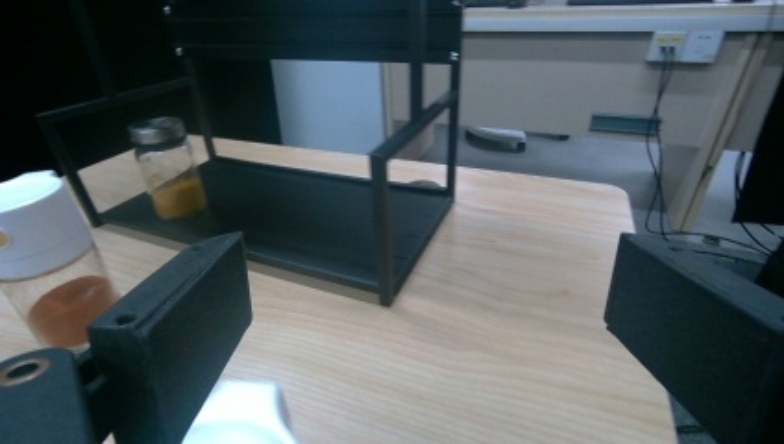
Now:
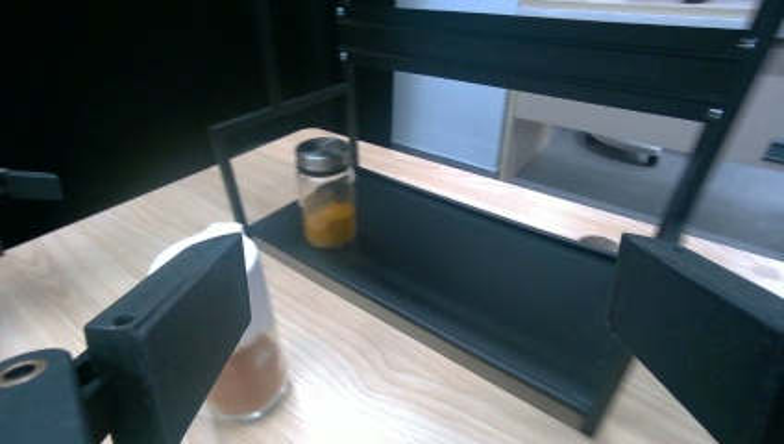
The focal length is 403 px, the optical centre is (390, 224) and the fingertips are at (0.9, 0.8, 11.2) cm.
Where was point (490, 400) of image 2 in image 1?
[312, 299]
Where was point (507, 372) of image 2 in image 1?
[324, 277]
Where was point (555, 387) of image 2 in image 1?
[364, 277]
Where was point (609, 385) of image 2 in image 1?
[403, 270]
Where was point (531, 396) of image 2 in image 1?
[344, 290]
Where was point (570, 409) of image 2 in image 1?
[371, 292]
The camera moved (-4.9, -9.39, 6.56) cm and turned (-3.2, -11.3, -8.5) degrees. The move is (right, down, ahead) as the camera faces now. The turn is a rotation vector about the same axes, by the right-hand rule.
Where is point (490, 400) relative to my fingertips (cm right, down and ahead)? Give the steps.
Same point in image 1: (312, 299)
Lens distortion: small
Corrected for the turn = (312, 299) rotated by (3.2, 11.3, 8.5) degrees = (384, 268)
Disparity in y = 268 - 400 = -132 px
Pixels from centre = 268 - 224 = 44 px
Depth = (focal length * move down - pixels from centre * move ahead) / disparity = (403 * (-9.39) - 44 * 6.56) / (-132) = (-3784.17 - 288.64) / (-132) = -4072.81 / (-132) = 30.9 cm
Right of the camera ~ 7.7 cm
Down from the camera ~ 13.6 cm
Offset = (right, down, depth) - fingertips = (7.7, 13.6, 30.9) - (0.9, 0.8, 11.2) = (6.8, 12.8, 19.7) cm
Between the fingers? no
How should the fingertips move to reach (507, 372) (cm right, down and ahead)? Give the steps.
Same point in image 1: (324, 277)
Lens distortion: small
Corrected for the turn = (324, 277) rotated by (3.2, 11.3, 8.5) degrees = (399, 249)
Disparity in y = 249 - 372 = -123 px
Pixels from centre = 249 - 224 = 25 px
Depth = (focal length * move down - pixels from centre * move ahead) / disparity = (403 * (-9.39) - 25 * 6.56) / (-123) = (-3784.17 - 164) / (-123) = -3948.17 / (-123) = 32.1 cm
Right of the camera = (x - centre x) * depth / focal length = (507 - 390) * 32.1 / 403 = 9.3 cm
Down from the camera = (y - centre y) * depth / focal length = (372 - 224) * 32.1 / 403 = 11.8 cm
Offset = (right, down, depth) - fingertips = (9.3, 11.8, 32.1) - (0.9, 0.8, 11.2) = (8.4, 11.0, 20.9) cm
Between the fingers? no
